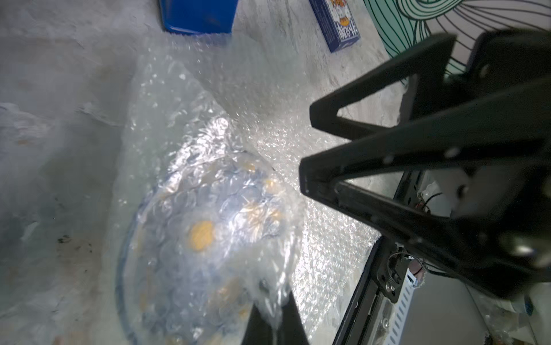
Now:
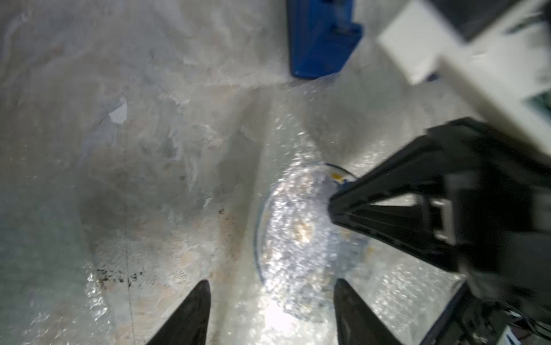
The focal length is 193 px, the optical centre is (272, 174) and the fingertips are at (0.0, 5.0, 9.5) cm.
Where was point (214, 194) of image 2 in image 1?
[44, 215]
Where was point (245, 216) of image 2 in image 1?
[103, 239]
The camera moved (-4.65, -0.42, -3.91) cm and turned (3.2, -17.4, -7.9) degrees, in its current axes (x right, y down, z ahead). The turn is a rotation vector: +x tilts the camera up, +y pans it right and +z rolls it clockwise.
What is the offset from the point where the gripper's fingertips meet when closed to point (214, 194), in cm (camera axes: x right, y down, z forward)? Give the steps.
Same point in image 1: (44, 215)
Lens distortion: small
Without the rotation = (44, 215) rotated by (-3.2, 17.4, 7.9) degrees = (146, 194)
Disparity in x = 146 − 214 = -68 px
Pixels from centre = 146 − 272 = -126 px
Depth = (focal length × move right − pixels from centre × move ahead) / disparity = (193 × (-4.65) − (-126) × (-3.91)) / (-68) = (-897.45 − 492.66) / (-68) = -1390.11 / (-68) = 20.4 cm
Right of the camera ≈ -6.1 cm
Down from the camera ≈ 1.9 cm
Offset = (right, down, depth) − fingertips = (-6.1, 1.9, 20.4) − (0.0, 5.0, 9.5) = (-6.1, -3.1, 10.9) cm
Between the fingers? no
